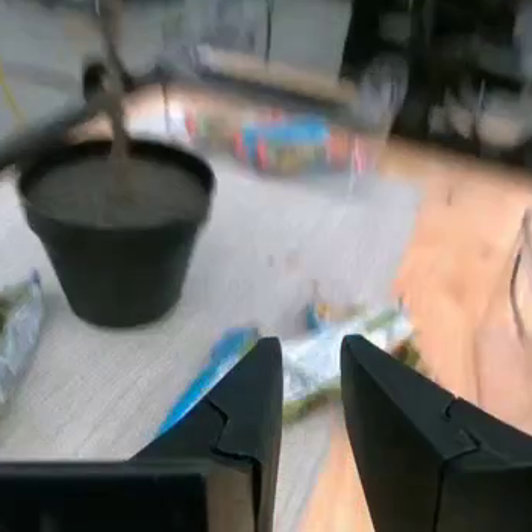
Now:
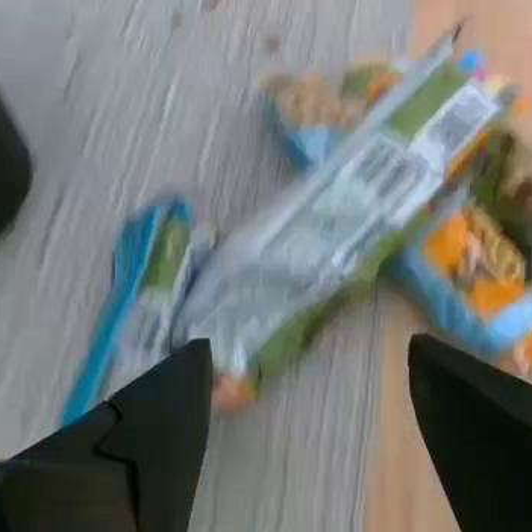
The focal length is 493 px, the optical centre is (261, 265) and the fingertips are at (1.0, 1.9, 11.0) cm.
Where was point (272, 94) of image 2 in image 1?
[311, 302]
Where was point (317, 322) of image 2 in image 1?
[309, 405]
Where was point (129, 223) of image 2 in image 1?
[227, 332]
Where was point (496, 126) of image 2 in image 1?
[408, 341]
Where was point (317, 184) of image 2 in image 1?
[324, 339]
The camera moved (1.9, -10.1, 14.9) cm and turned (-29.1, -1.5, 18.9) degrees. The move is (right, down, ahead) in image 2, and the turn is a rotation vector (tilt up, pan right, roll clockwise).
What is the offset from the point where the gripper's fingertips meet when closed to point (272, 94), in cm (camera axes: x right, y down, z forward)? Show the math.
Match in image 1: (311, 302)
Lens distortion: small
With the camera's turn undone = (311, 302) rotated by (29.1, 1.5, -18.9) degrees = (296, 18)
Shift in y = 18 - 94 = -76 px
Pixels from centre = 18 - 265 = -247 px
Depth = (focal length · move down - pixels from centre · move ahead) / shift = (493 · (-10.1) - (-247) · 14.9) / (-76) = (-4979.3 - (-3680.3)) / (-76) = -1299 / (-76) = 17.1 cm
Right of the camera = (x - centre x) · depth / focal length = (272 - 261) · 17.1 / 493 = 0.4 cm
Down from the camera = (y - centre y) · depth / focal length = (94 - 265) · 17.1 / 493 = -5.9 cm
From the fingertips = (right, down, depth) - fingertips = (0.4, -5.9, 17.1) - (1.0, 1.9, 11.0) = (-0.6, -7.8, 6.1) cm
Is that point where the fingertips would close? no
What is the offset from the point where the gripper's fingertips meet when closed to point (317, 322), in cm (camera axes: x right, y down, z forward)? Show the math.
Match in image 1: (309, 405)
Lens distortion: small
With the camera's turn undone = (309, 405) rotated by (29.1, 1.5, -18.9) degrees = (323, 128)
Shift in y = 128 - 322 = -194 px
Pixels from centre = 128 - 265 = -137 px
Depth = (focal length · move down - pixels from centre · move ahead) / shift = (493 · (-10.1) - (-137) · 14.9) / (-194) = (-4979.3 - (-2041.3)) / (-194) = -2938 / (-194) = 15.1 cm
Right of the camera = (x - centre x) · depth / focal length = (317 - 261) · 15.1 / 493 = 1.7 cm
Down from the camera = (y - centre y) · depth / focal length = (322 - 265) · 15.1 / 493 = 1.7 cm
From the fingertips = (right, down, depth) - fingertips = (1.7, 1.7, 15.1) - (1.0, 1.9, 11.0) = (0.7, -0.2, 4.1) cm
Is that point where the fingertips would close? no
